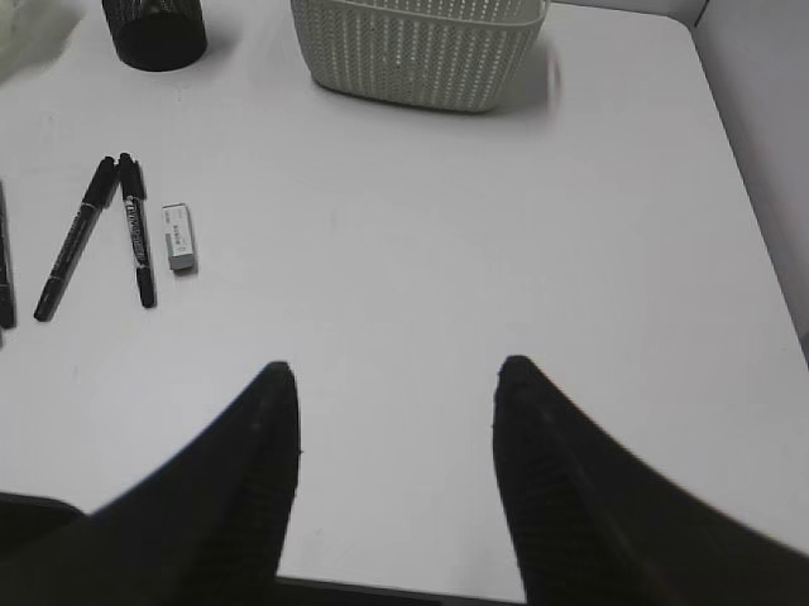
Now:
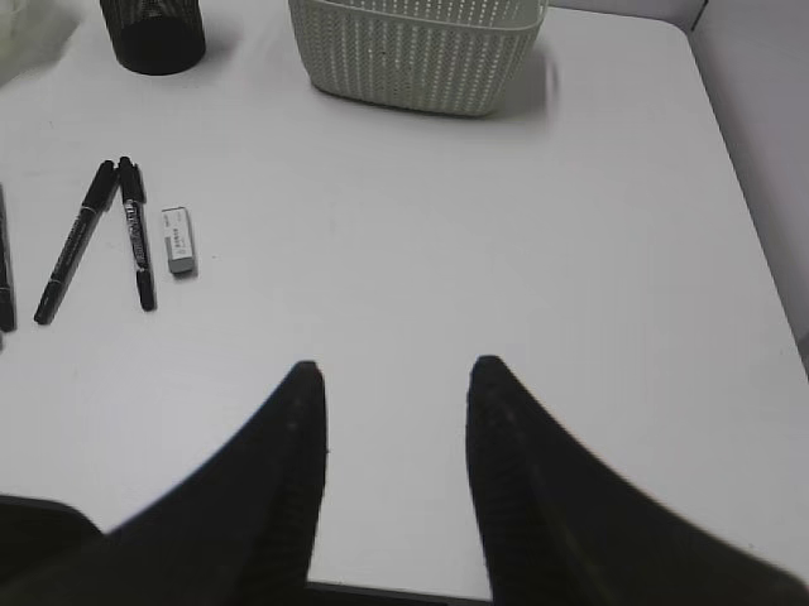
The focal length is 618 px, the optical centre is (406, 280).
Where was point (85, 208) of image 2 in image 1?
[85, 205]
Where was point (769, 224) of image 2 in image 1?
[772, 221]
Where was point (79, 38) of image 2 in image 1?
[79, 34]
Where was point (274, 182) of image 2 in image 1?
[275, 179]
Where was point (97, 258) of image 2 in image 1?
[98, 255]
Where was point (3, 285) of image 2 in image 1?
[3, 283]
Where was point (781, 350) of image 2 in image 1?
[784, 348]
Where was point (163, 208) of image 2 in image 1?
[164, 205]
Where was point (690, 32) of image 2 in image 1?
[694, 27]
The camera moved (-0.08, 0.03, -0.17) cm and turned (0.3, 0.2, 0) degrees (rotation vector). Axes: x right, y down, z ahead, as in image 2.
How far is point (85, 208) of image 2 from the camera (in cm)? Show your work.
In image 1: (85, 205)
Lens distortion: small
Without the rotation = (85, 205) rotated by (-0.3, -0.2, 0) degrees = (82, 208)
Disparity in x = 82 - 85 = -3 px, too small to triangulate
Depth by eye ≈ 41.6 cm
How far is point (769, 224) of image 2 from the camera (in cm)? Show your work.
In image 1: (772, 221)
Lens distortion: small
Without the rotation = (772, 221) rotated by (-0.3, -0.2, 0) degrees = (769, 224)
Disparity in x = 769 - 769 = 0 px, too small to triangulate
Depth by eye ≈ 47.4 cm
